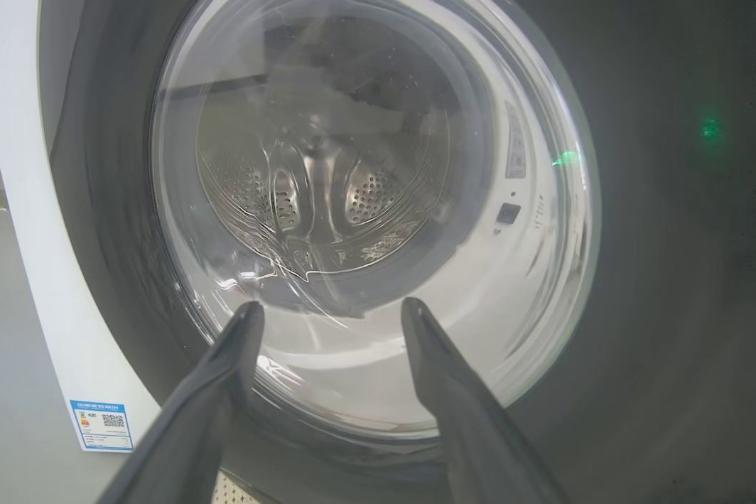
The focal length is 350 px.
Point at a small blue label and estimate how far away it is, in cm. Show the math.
Pixel: (101, 418)
Edges: (76, 424), (129, 427)
Span in pixels = sqrt((129 - 76)**2 + (427 - 424)**2) = 53 px
Real span ~ 7.0 cm
Depth = focal length * real span / span in pixels = 350 * 7.0 / 53 = 46.2 cm
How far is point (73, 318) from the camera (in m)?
0.363
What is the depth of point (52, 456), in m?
0.482
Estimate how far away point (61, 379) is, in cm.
40.8
